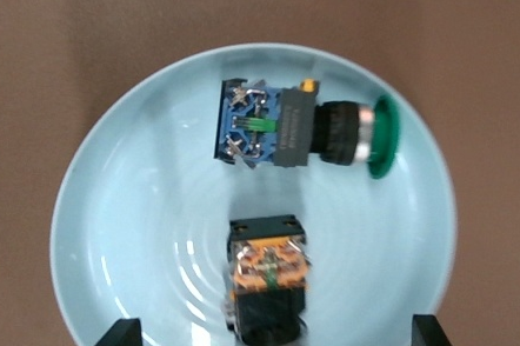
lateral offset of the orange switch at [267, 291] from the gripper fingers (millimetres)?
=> left: 8 mm
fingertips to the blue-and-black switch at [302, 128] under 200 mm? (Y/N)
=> Y
